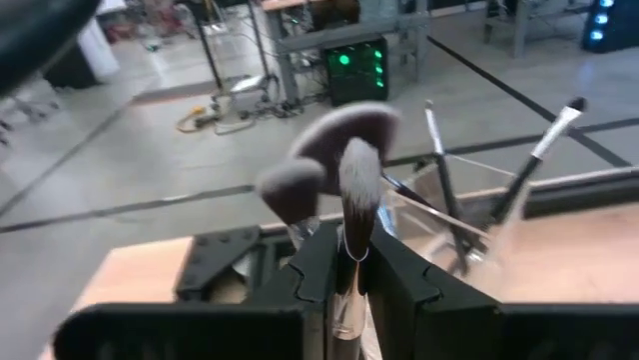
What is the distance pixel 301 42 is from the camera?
8.377 ft

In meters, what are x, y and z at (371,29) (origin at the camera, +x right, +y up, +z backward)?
(0.384, 1.169, -2.455)

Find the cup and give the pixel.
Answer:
[464, 225]

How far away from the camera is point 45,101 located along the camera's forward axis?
13.738 ft

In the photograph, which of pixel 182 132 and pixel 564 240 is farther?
pixel 182 132

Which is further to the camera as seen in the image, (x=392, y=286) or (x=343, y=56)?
(x=343, y=56)

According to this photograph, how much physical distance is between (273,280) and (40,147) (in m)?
4.087

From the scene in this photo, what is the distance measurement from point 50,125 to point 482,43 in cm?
484.2

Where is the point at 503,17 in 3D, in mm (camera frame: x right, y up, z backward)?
(1715, 1557, -3013)

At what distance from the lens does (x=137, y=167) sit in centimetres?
245.7

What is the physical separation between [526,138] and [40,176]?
11.602 feet

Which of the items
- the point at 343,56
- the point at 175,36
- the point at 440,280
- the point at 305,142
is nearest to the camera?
the point at 440,280

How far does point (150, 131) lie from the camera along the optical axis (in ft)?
9.851

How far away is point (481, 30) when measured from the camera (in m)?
3.665

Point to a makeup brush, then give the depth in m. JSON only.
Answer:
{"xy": [357, 183], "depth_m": 0.083}

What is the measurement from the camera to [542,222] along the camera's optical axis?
261 millimetres

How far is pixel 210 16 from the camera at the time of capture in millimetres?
2783

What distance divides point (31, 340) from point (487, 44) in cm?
404.9

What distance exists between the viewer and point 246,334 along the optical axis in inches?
1.42
